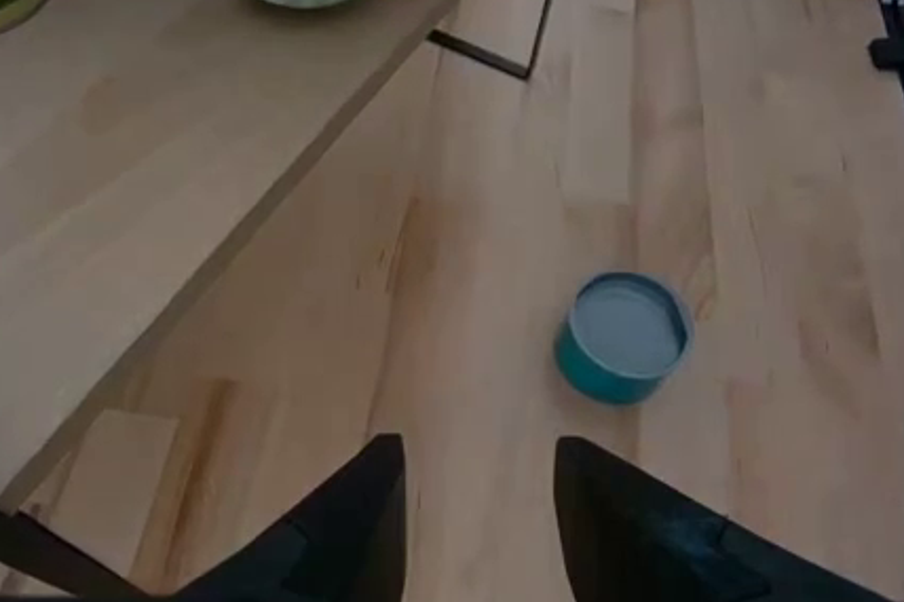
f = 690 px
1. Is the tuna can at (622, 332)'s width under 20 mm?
No.
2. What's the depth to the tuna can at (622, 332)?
34.7 cm.
